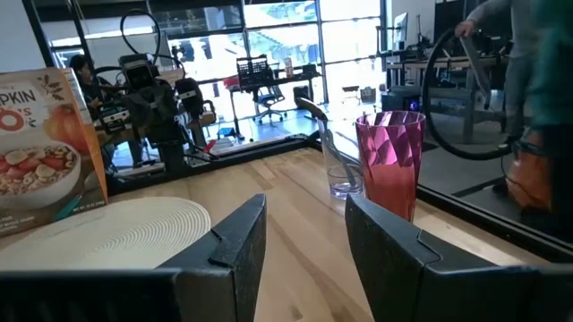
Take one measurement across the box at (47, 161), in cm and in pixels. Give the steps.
Real size ≈ 29.5 cm
Opposite edges: (37, 70), (54, 221)
Size in the image = √((54 - 37)² + (221 - 70)²) = 152 px
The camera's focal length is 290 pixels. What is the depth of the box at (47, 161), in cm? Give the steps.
Distance from the camera = focal length · real size / size in the image = 290 · 29.5 / 152 = 56.3 cm
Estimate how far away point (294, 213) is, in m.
0.494
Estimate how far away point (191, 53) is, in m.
4.275
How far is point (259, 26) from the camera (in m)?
4.542
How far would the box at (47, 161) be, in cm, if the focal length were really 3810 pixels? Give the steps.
Distance from the camera = focal length · real size / size in the image = 3810 · 29.5 / 152 = 739.4 cm
